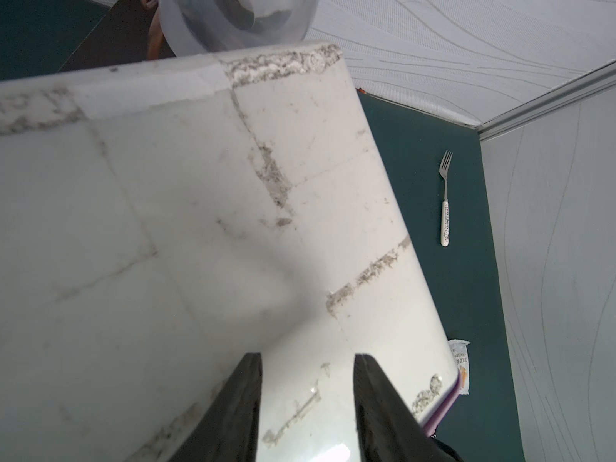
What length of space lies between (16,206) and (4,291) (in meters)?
0.023

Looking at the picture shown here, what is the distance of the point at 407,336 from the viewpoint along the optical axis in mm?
134

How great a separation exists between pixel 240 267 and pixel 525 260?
649 millimetres

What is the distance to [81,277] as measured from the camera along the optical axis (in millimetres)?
80

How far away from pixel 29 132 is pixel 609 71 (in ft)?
2.317

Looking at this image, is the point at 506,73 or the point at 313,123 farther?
the point at 506,73

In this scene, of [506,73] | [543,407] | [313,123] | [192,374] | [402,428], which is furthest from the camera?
[543,407]

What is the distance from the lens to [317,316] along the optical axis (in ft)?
0.365

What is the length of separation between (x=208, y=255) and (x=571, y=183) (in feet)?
2.160

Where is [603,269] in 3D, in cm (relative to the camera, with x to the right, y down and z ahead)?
(50.7, 6.2, 44.2)

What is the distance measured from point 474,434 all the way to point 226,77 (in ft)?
1.997

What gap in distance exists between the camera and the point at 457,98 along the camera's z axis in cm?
47.8

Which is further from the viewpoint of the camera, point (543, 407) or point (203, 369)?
point (543, 407)

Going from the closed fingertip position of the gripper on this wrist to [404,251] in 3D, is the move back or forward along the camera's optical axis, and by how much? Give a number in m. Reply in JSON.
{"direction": "forward", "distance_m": 0.043}

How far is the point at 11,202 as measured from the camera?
2.95 inches

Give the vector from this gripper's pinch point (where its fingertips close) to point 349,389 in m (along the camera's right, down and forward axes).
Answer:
(0.017, 0.016, 0.018)

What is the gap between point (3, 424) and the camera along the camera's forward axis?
6.9cm

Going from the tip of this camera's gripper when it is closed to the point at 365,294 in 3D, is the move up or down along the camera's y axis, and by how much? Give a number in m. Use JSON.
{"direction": "up", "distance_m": 0.020}

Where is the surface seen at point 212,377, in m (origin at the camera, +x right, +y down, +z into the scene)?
(-0.033, 0.047, 0.090)

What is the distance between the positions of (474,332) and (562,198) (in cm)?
29.4

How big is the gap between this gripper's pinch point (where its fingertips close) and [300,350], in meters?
0.011

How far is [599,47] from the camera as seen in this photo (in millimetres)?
379

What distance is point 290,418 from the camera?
100 mm

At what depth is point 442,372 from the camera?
0.142 metres

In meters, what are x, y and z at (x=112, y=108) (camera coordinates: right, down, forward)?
(-0.066, -0.039, 0.087)

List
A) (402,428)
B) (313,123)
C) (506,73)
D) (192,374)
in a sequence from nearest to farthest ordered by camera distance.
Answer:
(402,428) < (192,374) < (313,123) < (506,73)

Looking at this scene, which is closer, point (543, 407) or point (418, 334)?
point (418, 334)
